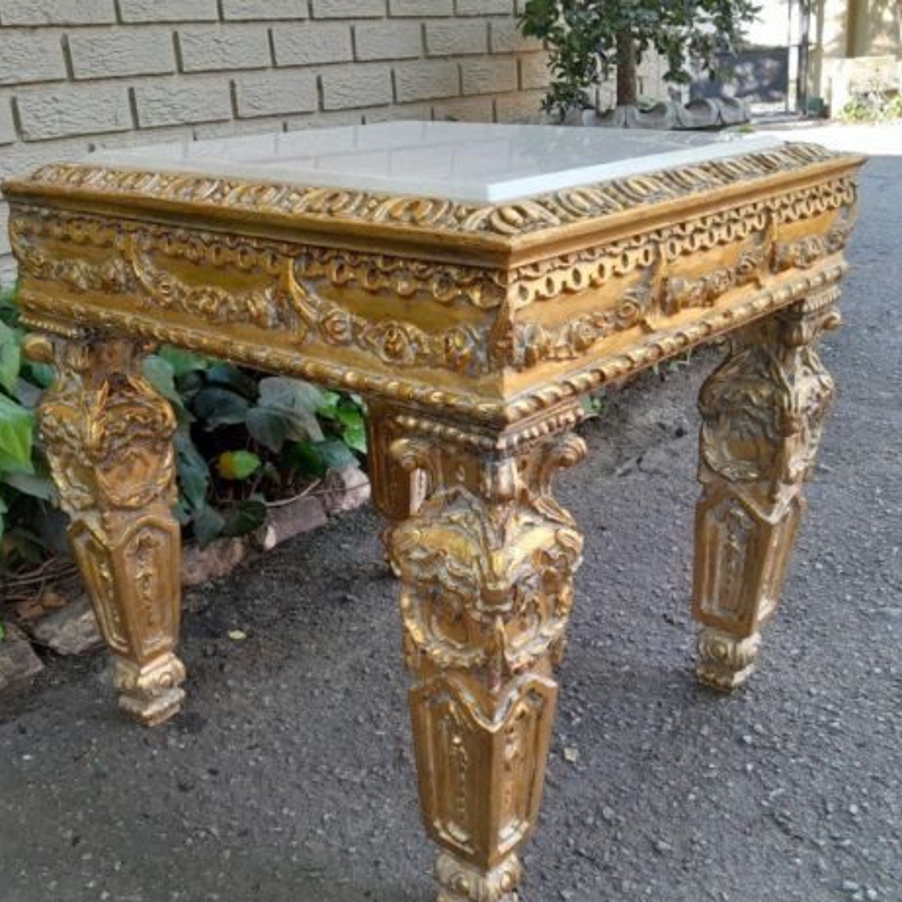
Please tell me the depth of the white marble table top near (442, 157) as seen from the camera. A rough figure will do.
154 cm
